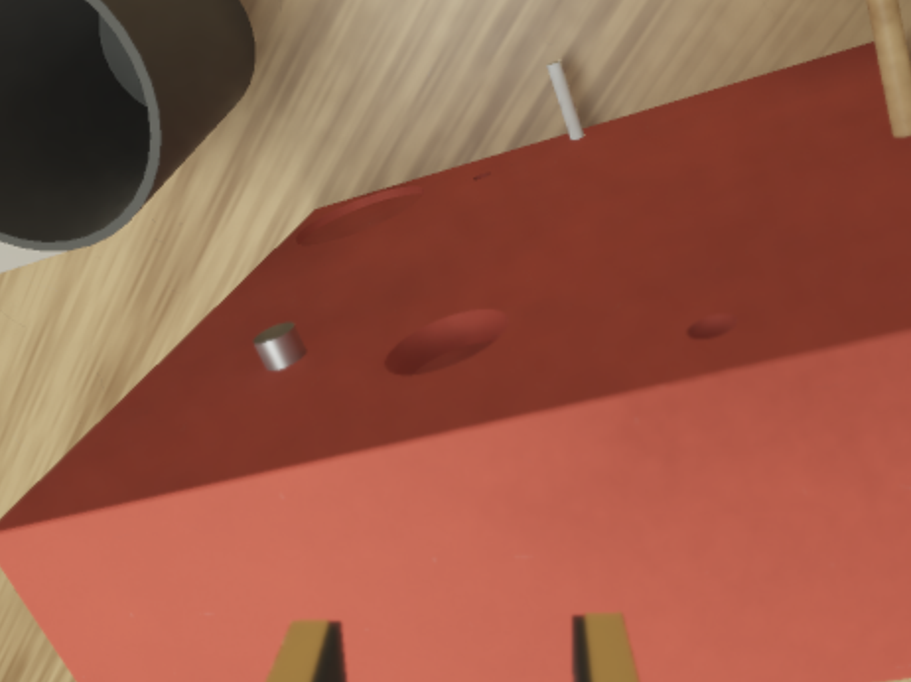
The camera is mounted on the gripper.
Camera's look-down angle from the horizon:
60 degrees
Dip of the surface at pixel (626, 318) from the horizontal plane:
90 degrees
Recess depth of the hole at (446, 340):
8 mm
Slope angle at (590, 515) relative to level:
0 degrees
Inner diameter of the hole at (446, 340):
29 mm
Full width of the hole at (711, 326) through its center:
9 mm
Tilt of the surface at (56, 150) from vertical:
8 degrees
